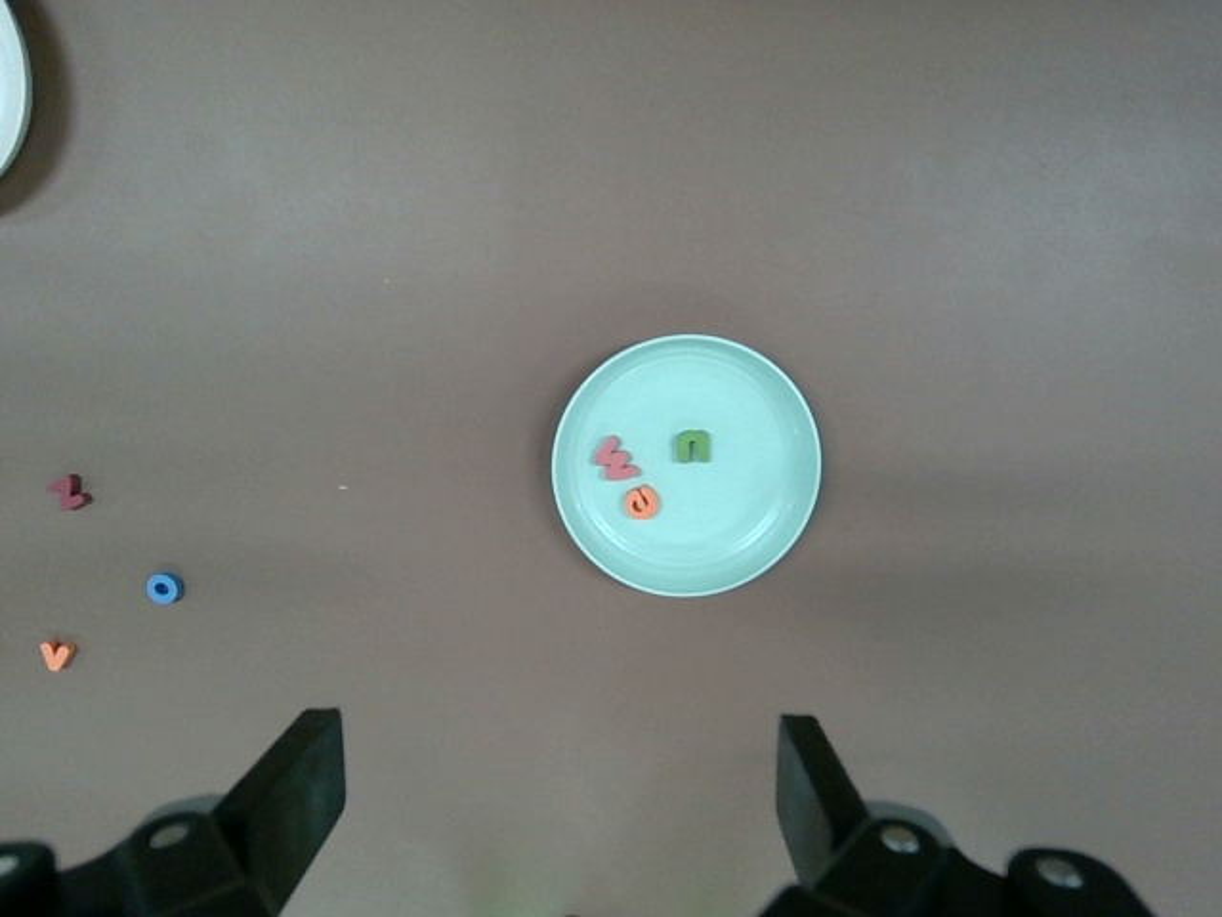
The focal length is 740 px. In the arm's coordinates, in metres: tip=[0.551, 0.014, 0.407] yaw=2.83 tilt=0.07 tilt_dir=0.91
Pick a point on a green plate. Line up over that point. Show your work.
Green plate: pixel (753, 516)
Spot straight below the gripper: (609, 442)
Gap right in the image ≈ 0.110 m
Gap up in the image ≈ -0.059 m
Image right, in the arm's axes = (cos(yaw), sin(yaw)) = (cos(2.83), sin(2.83)) = (-0.952, 0.307)
Image up, in the arm's axes = (-sin(yaw), cos(yaw)) = (-0.307, -0.952)
Move = gap right × image right + gap up × image up = 0.110 × (-0.952, 0.307) + (-0.059) × (-0.307, -0.952) = (-0.087, 0.090) m
New position = tip + move = (0.551, 0.014) + (-0.087, 0.090) = (0.464, 0.104) m
Distance to move = √((-0.087)² + 0.090²) = 0.125 m
Lined up before the move (within 0.02 m)? 0.125 ≥ 0.02, so no
